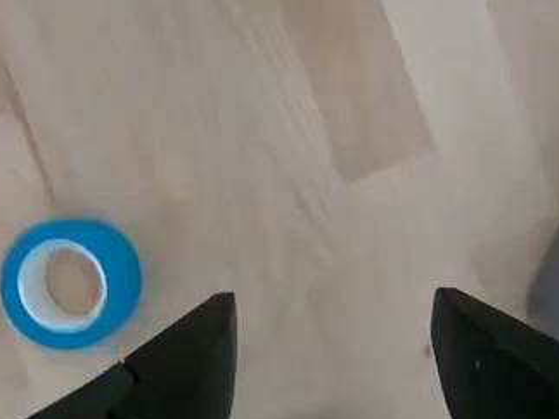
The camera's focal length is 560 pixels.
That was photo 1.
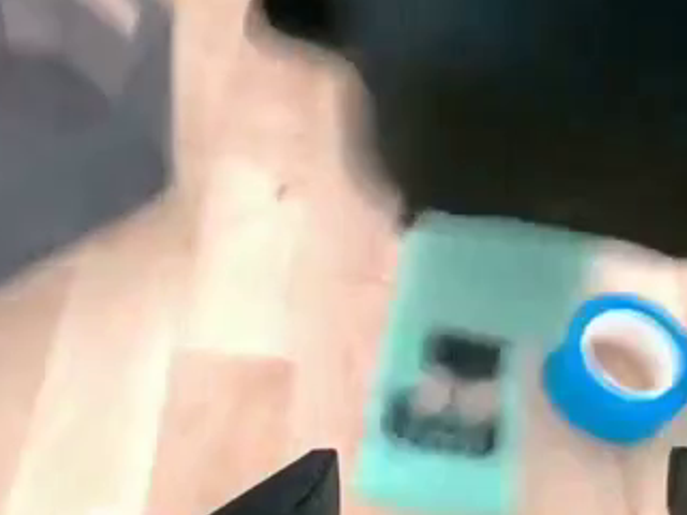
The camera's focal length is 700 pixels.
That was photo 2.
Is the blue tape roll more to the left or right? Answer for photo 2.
right
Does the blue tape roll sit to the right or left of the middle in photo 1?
left
